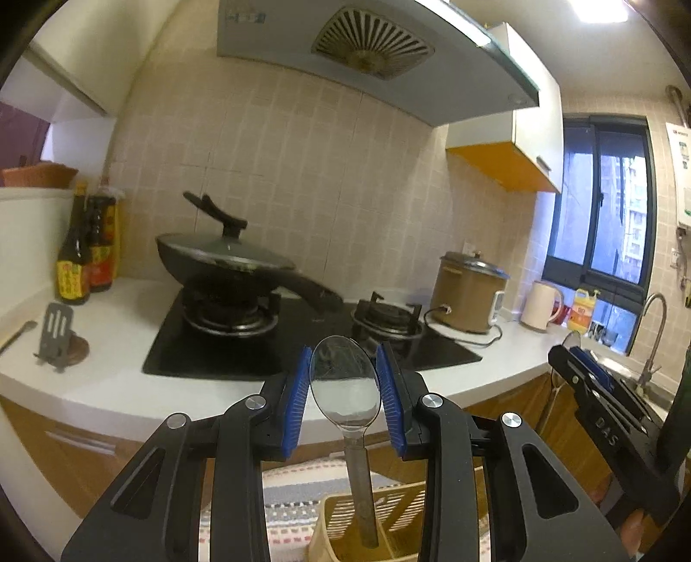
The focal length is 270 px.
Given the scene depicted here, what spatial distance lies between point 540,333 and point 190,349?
1332 mm

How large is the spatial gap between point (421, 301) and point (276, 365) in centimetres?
77.8

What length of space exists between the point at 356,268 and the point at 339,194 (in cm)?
27.2

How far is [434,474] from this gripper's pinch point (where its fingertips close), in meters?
0.081

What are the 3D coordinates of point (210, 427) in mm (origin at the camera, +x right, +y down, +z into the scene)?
(-40, 42, 65)

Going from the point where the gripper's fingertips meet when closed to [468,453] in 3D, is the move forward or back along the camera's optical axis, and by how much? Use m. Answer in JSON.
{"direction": "back", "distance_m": 0.075}

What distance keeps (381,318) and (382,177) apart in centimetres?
52.8

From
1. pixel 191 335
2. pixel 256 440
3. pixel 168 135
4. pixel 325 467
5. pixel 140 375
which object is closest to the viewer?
pixel 256 440

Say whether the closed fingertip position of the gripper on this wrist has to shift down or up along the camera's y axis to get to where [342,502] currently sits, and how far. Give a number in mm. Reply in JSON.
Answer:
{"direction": "down", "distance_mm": 149}

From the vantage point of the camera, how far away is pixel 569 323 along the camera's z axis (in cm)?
106.5

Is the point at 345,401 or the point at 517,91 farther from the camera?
the point at 517,91

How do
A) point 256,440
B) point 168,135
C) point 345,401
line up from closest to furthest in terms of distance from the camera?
point 256,440, point 345,401, point 168,135

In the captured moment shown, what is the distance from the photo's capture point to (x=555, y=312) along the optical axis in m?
1.016

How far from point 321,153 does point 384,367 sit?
0.839m

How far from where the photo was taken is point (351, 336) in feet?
1.976

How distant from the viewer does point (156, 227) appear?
644 mm

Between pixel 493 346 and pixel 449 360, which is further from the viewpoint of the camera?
pixel 493 346

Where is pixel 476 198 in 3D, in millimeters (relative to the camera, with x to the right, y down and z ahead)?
(638, -432, 1121)

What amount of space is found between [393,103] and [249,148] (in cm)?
56.1

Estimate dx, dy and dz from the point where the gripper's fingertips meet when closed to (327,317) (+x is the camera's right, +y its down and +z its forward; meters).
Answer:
(-0.046, 0.043, 0.565)

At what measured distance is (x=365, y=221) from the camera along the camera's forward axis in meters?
0.927

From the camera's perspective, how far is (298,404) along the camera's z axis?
0.288ft

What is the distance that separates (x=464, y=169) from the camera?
3.447ft

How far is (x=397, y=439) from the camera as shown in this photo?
73 mm

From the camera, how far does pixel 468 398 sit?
18.33 inches

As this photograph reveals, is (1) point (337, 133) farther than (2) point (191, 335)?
Yes

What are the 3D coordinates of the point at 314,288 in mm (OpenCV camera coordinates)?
(-34, 1, 303)
